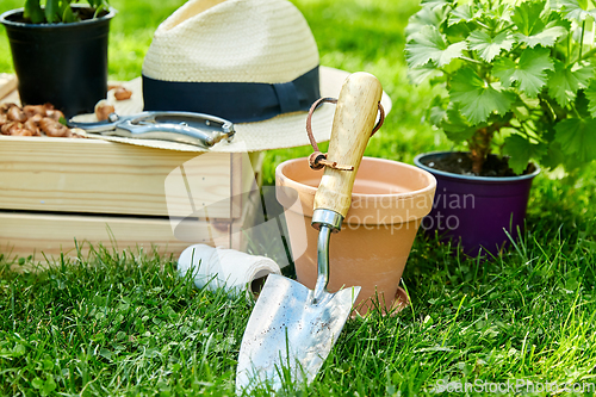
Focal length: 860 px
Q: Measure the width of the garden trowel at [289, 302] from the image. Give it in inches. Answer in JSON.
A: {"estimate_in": 3.2}
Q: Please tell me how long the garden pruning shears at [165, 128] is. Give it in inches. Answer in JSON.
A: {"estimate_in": 7.0}
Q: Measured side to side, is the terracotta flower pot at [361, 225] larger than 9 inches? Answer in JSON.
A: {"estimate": false}
